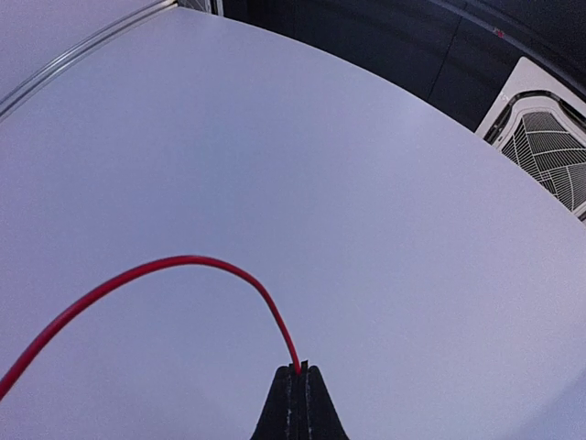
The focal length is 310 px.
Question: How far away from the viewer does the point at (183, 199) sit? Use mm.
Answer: Approximately 354mm

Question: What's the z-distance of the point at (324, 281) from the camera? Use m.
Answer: Approximately 0.314m

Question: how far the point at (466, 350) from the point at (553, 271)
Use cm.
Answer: Approximately 18.5cm

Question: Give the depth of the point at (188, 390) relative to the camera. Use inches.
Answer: Approximately 9.9in

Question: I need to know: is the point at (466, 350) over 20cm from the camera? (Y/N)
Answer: Y

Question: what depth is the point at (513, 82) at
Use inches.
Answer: Approximately 46.5in

